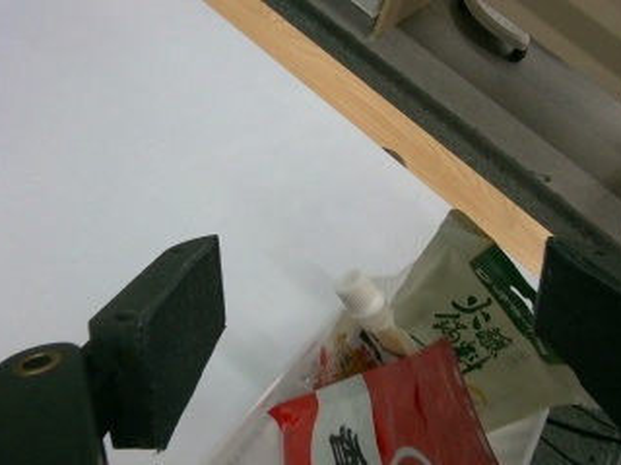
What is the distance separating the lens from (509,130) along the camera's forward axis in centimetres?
145.5

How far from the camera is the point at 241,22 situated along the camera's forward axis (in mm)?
529

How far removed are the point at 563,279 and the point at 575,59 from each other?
138.3cm

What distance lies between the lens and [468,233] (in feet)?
0.76

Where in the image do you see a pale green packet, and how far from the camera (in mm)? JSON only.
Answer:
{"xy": [474, 340], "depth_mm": 271}

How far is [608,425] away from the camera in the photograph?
1045 mm

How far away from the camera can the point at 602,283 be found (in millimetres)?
74

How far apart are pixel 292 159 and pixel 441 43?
4.829ft

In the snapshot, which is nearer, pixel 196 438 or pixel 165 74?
pixel 196 438

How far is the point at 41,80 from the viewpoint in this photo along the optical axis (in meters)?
0.40

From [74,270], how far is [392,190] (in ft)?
0.95

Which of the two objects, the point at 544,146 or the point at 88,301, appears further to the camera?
the point at 544,146

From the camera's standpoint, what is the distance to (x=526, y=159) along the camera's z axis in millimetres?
1406

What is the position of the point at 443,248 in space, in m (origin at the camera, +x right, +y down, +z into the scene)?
(0.086, 0.011, 0.267)

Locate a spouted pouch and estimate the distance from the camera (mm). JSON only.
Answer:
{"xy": [369, 310], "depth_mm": 188}

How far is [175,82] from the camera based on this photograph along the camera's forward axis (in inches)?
17.25

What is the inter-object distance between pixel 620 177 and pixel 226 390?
1703 mm

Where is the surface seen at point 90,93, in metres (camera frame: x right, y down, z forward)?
(-0.205, -0.130, 0.409)
